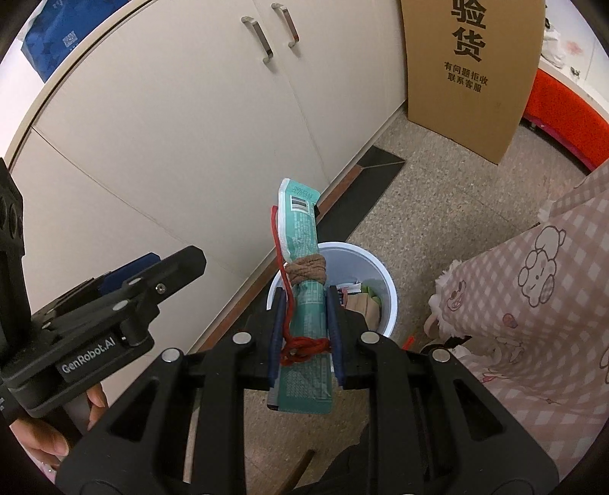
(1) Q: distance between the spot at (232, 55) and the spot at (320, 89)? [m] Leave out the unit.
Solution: 0.244
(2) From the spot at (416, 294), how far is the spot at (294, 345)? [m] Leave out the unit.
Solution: 0.615
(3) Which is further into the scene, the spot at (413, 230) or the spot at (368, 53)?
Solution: spot at (413, 230)
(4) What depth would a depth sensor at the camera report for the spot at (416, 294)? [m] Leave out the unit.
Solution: 0.600
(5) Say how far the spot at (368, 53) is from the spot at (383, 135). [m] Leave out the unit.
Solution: 0.398
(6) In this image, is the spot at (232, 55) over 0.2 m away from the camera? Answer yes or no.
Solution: Yes.
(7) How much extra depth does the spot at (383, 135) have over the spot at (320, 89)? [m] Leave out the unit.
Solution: 0.379
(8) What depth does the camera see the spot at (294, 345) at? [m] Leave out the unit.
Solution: 0.089
